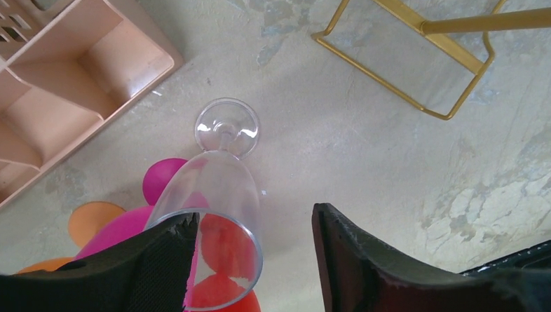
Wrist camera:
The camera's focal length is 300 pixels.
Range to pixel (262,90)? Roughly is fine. 31cm
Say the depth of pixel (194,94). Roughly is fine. 31cm
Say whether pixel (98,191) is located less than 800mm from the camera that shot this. Yes
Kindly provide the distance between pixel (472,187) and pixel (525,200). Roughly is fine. 8cm
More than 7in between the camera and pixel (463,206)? Yes
